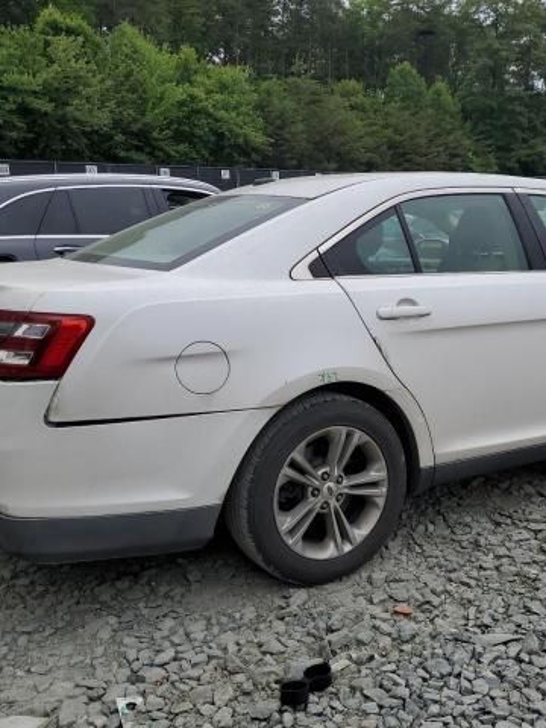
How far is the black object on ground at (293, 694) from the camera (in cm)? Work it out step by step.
Edges: (295, 679), (296, 710)
Physical size ≈ 9.6 cm
Size in the image = sqrt((296 - 295)^2 + (710 - 679)^2) = 31 px
Focal length ≈ 820 px
Distance = focal length * physical size / size in the image = 820 * 9.6 / 31 = 253.9 cm
